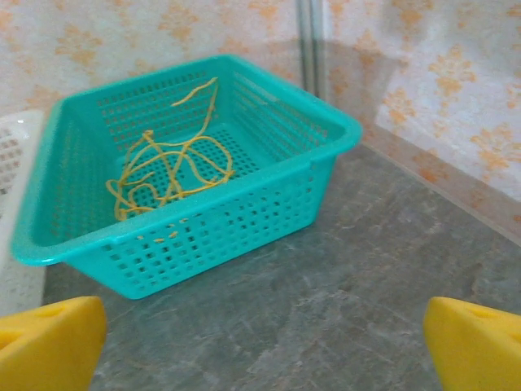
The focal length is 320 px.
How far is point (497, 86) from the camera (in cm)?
30.3
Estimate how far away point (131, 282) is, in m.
0.252
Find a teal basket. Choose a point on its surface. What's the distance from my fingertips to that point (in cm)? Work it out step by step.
Where the fingertips would meet: at (265, 312), depth: about 9.3 cm
Teal basket: at (282, 136), depth: about 36.2 cm
Ahead = object depth - fingertip depth = 36.2 - 9.3 = 26.9 cm
Right of the fingertips: about 2.1 cm
Down from the fingertips: about -9.9 cm
Total distance = sqrt(ahead^2 + right^2 + down^2) = sqrt(26.9^2 + 2.1^2 + (-9.9)^2) = 28.7 cm
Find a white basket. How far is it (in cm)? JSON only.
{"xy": [20, 128], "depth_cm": 41.0}
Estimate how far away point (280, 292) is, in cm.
26.7
